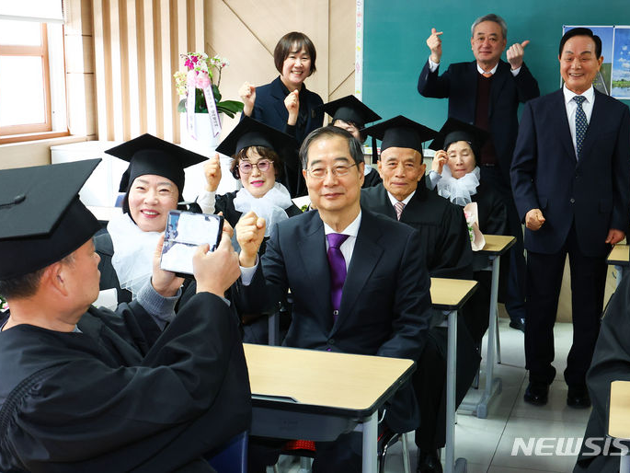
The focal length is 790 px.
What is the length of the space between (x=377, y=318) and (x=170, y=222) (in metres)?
1.30

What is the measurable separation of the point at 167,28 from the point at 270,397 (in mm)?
5751

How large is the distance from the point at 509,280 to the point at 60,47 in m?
4.73

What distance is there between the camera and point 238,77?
729cm

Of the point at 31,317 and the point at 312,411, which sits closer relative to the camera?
the point at 31,317

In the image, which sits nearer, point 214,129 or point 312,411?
point 312,411

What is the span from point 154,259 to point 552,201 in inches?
119

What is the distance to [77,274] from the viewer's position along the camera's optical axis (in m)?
1.73

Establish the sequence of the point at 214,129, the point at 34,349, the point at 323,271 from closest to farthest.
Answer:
the point at 34,349, the point at 323,271, the point at 214,129

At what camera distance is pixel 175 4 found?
7361 millimetres

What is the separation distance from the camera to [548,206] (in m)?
4.71

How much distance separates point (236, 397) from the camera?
1893 mm

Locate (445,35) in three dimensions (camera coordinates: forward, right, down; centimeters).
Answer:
(662, 109, -168)

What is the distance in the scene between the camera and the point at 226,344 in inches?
73.9

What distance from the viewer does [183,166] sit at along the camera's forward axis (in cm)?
343

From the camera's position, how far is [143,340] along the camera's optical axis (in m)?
2.36

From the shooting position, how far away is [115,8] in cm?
752

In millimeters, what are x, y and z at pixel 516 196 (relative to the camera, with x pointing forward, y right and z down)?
(4808, 1223, -243)

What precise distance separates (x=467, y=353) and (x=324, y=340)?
0.99 metres

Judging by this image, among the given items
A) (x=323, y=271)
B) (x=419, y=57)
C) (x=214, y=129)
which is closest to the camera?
(x=323, y=271)

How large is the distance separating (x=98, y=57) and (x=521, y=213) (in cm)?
467

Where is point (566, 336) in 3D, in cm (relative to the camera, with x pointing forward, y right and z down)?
(611, 194, 77)
